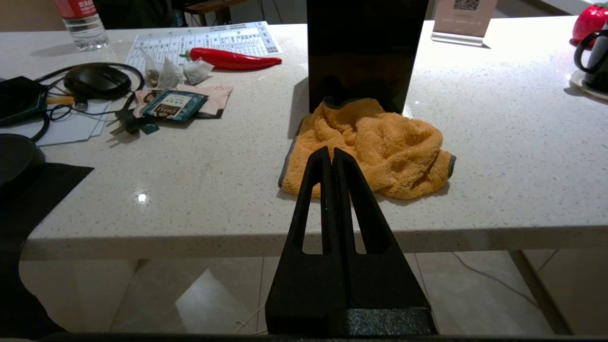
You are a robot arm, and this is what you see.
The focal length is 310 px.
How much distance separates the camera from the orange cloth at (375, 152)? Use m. That's 0.352 metres.
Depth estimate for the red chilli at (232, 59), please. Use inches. Maybe 21.7 inches.
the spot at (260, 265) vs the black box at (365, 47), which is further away It would be the spot at (260, 265).
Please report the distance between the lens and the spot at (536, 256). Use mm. Looks like 1074 millimetres.
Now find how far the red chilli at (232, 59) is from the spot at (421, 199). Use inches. Straight line: 16.2 inches.
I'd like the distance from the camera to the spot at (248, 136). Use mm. Somewhere near 412 millimetres.
